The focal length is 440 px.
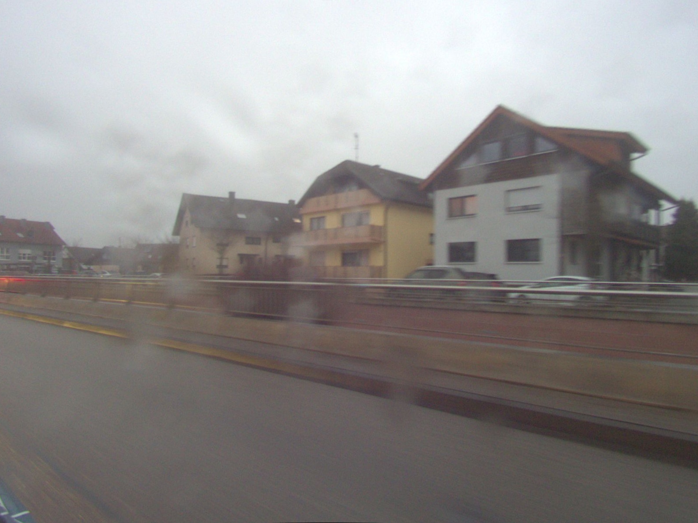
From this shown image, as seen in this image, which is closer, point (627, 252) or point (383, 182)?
point (627, 252)

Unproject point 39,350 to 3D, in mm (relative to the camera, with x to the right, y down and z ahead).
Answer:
(-5592, 1564, 7611)

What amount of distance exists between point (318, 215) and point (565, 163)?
61.5 feet

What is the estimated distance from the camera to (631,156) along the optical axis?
2711cm

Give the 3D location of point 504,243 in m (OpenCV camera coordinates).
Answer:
(8.65, -0.96, 24.58)

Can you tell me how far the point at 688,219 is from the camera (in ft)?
137

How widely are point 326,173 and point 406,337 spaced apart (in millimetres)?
21661

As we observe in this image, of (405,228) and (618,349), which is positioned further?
(405,228)

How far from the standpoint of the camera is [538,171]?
23.3m

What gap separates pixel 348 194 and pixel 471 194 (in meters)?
9.83

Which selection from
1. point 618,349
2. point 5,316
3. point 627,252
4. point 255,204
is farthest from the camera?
point 255,204

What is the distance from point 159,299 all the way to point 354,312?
5.79 meters

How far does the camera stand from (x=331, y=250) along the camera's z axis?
113ft

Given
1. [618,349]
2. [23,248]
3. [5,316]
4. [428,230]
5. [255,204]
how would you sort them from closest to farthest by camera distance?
[618,349], [5,316], [428,230], [255,204], [23,248]

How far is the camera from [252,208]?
194 ft

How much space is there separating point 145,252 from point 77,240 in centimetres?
1418

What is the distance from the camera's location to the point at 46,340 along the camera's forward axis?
8814 mm

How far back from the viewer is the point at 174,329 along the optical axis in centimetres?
905

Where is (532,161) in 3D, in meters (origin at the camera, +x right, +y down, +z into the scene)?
(9.71, -5.19, 23.60)

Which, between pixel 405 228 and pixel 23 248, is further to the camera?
pixel 23 248

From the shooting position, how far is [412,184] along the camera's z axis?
116 feet

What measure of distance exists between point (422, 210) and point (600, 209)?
65.8ft

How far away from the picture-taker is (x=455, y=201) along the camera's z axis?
27.1 meters
